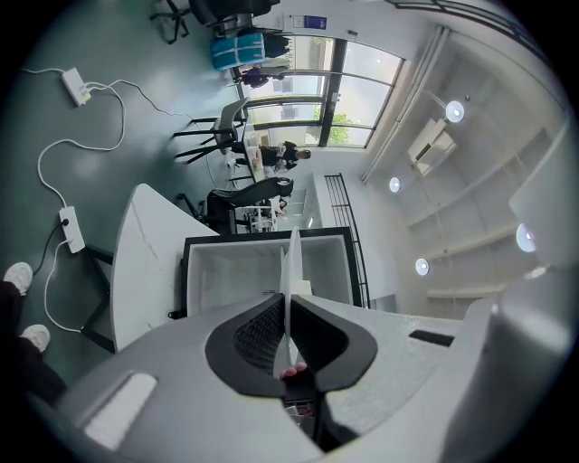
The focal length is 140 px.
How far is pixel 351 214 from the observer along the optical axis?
4443mm

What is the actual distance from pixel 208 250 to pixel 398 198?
18.822ft

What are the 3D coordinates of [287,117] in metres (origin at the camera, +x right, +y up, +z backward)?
(-0.050, 3.120, -3.157)

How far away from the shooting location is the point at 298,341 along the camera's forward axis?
89 mm

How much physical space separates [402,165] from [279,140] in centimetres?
415.0

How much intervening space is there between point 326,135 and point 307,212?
3.012 m

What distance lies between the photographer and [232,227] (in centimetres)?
107.3

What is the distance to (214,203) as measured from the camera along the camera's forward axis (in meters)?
1.124

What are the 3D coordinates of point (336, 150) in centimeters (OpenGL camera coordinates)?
(151.7, 255.3, -392.5)

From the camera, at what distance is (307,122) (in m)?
3.284

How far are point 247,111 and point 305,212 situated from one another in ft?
13.507

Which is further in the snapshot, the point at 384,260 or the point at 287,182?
the point at 384,260

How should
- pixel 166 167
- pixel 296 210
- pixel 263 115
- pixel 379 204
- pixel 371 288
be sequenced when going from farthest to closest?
pixel 296 210, pixel 379 204, pixel 371 288, pixel 263 115, pixel 166 167

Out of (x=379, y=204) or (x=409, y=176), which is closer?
(x=409, y=176)

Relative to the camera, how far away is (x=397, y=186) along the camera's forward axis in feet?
11.453

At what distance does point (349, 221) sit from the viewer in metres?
4.400

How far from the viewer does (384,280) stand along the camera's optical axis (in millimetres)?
3673

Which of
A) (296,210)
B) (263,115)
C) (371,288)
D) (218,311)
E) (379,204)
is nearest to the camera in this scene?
(218,311)

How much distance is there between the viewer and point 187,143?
1.201 metres

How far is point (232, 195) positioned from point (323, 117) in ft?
12.149

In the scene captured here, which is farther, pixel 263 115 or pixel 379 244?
pixel 379 244

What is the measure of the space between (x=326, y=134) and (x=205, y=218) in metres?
4.161

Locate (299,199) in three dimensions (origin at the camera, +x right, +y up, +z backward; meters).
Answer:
(0.457, 1.271, -5.660)
